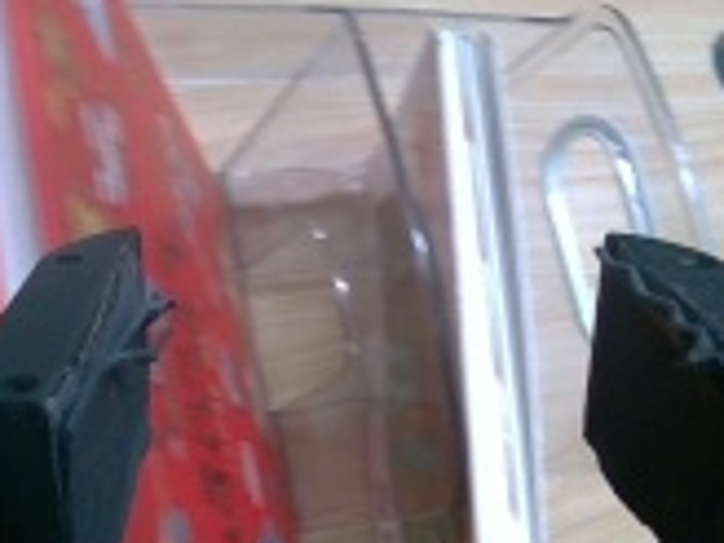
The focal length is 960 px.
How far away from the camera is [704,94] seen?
20.81 inches

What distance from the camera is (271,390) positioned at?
0.367m

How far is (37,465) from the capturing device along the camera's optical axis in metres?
0.069

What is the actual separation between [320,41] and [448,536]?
0.148 meters

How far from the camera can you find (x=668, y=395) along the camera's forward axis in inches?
3.58

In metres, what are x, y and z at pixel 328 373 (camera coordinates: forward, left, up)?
(0.381, 0.014, -0.040)

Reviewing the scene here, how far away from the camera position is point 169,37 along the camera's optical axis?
0.268 m

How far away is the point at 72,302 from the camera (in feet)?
0.281

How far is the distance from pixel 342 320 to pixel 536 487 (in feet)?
0.503

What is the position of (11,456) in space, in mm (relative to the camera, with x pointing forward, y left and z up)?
(69, 26, -14)

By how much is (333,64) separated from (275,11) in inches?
1.39

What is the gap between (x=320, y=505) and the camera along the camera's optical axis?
1.190 ft

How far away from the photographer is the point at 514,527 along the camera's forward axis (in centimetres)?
24.6

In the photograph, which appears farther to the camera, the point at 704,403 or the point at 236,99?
the point at 236,99

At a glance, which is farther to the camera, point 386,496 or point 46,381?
point 386,496

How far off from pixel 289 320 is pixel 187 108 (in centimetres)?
9.6

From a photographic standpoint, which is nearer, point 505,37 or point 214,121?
point 505,37
